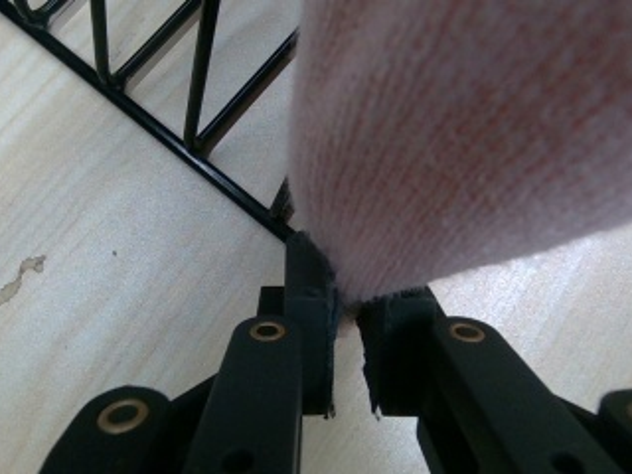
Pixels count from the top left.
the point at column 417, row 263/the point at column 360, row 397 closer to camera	point at column 417, row 263
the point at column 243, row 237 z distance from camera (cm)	13
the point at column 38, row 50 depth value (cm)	13
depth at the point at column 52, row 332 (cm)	12
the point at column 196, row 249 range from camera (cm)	12
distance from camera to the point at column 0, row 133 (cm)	13
